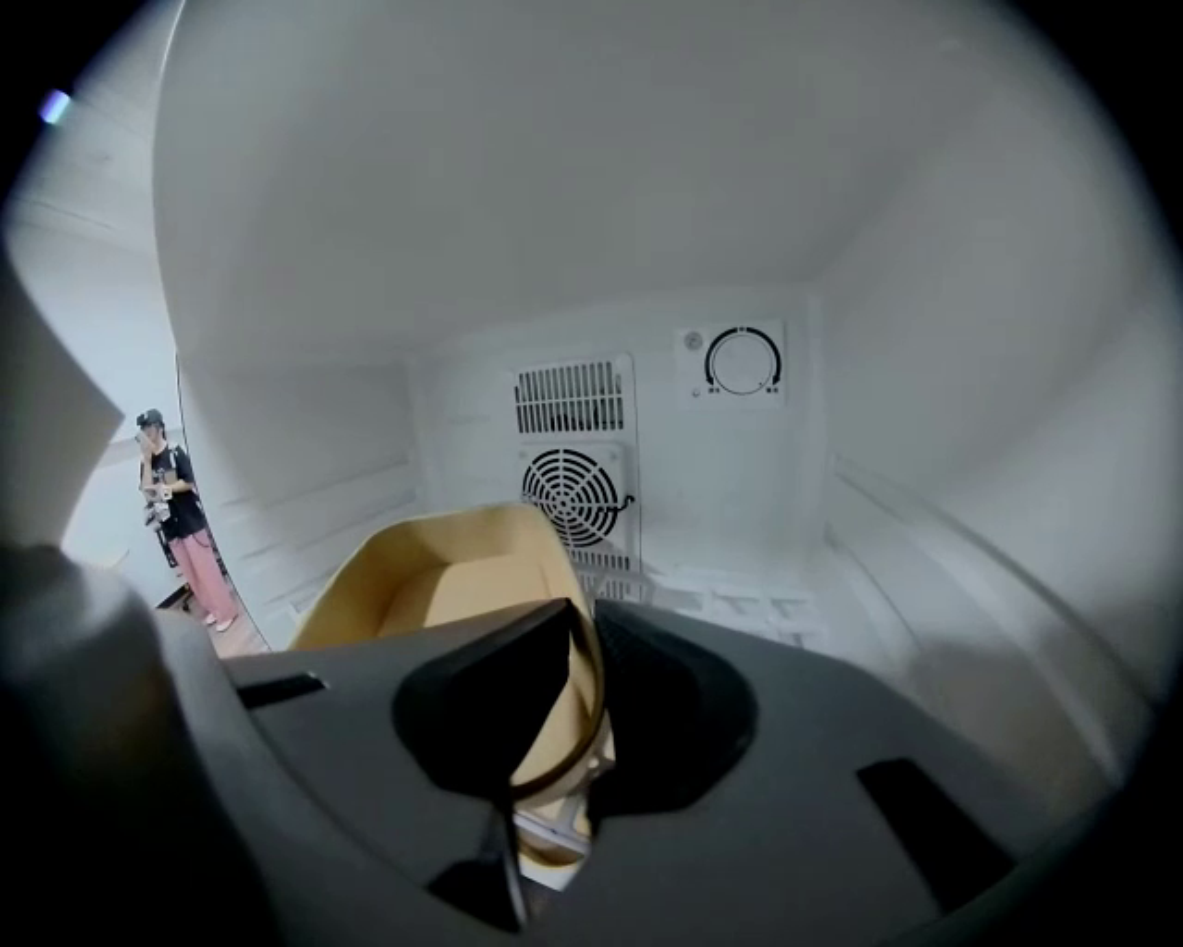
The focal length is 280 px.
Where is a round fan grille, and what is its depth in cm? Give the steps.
Position in the image: (575, 491)
Edge pixels: (540, 455), (609, 532)
Size in pixels = sqrt((609 - 540)**2 + (532 - 455)**2) = 103 px
Real size ~ 8.1 cm
Depth = focal length * real size / size in pixels = 280 * 8.1 / 103 = 22.0 cm
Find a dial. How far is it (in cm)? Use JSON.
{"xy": [743, 361], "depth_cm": 15.1}
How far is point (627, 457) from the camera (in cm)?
19.7
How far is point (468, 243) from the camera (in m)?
0.089
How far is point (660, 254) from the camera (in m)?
0.113
